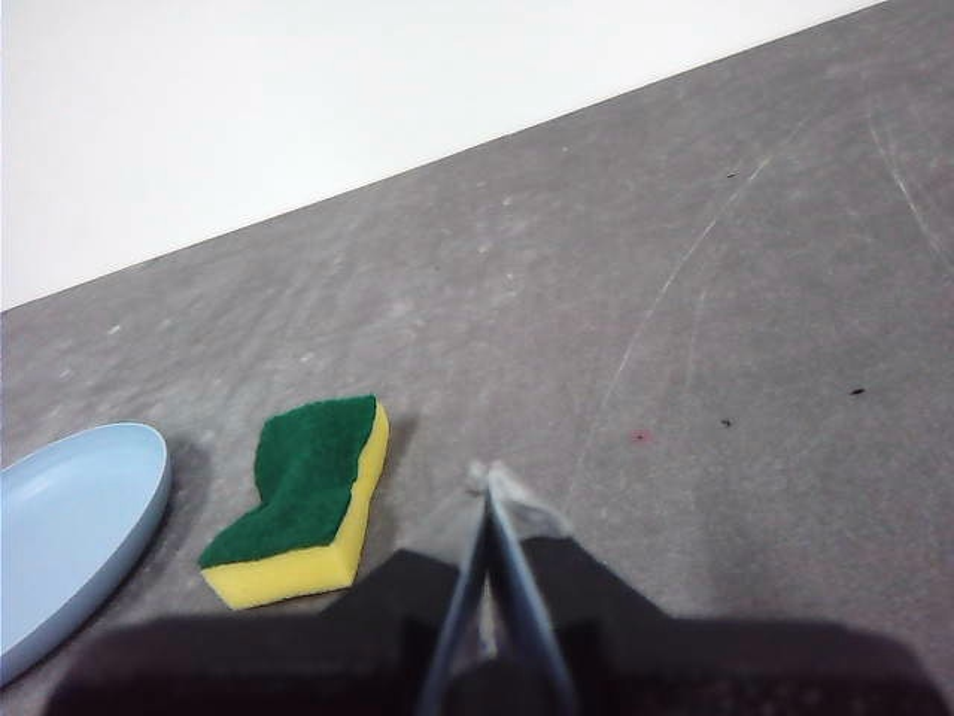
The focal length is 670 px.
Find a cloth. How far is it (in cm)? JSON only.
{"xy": [306, 500], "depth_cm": 29.1}
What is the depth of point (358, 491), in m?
0.302
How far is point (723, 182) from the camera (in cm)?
46.4
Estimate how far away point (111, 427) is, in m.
0.438
